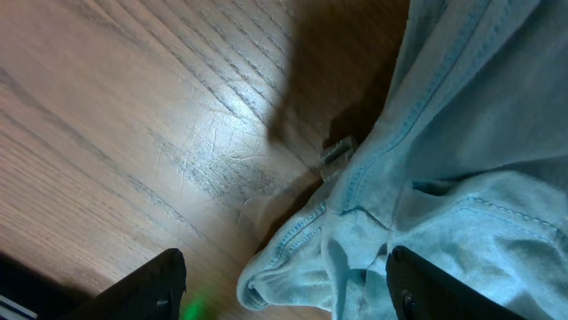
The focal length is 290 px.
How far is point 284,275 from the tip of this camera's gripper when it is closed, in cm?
7.1

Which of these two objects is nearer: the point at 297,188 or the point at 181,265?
the point at 181,265

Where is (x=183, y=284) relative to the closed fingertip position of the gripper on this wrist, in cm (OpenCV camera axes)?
(-3.5, 0.9, 0.3)

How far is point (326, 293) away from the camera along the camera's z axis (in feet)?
0.539

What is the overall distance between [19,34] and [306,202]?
15.9 cm

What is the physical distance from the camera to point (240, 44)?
0.123 m

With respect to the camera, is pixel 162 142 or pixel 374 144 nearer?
pixel 374 144

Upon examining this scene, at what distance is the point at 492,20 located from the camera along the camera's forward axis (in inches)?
3.78

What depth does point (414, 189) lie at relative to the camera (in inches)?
4.99

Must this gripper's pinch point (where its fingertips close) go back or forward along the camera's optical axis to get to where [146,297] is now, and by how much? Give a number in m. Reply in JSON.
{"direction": "back", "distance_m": 0.023}

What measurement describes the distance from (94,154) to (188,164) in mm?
55

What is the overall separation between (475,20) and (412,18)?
0.020m

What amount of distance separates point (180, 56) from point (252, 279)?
12.3 centimetres

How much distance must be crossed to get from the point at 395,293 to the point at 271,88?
0.094 m

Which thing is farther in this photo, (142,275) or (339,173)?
(339,173)

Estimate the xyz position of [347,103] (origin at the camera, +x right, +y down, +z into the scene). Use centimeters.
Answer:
(2.7, -2.6, 12.8)

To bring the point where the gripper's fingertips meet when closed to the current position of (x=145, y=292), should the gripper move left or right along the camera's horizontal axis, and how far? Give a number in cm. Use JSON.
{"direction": "left", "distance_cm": 3.4}

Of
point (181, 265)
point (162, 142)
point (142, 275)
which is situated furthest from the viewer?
point (162, 142)

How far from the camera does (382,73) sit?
0.121m

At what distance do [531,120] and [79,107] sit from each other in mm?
204

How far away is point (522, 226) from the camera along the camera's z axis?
0.124 m

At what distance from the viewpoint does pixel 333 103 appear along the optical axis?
0.424 feet

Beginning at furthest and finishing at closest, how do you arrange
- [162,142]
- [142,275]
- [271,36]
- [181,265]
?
[162,142] → [271,36] → [181,265] → [142,275]

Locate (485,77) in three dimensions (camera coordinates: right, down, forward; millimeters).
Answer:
(75, -31, 108)

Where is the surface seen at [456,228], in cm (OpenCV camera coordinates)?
(7.8, 3.1, 13.1)

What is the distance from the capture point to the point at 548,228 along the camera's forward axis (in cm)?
12.2

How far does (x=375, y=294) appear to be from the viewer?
0.153 meters
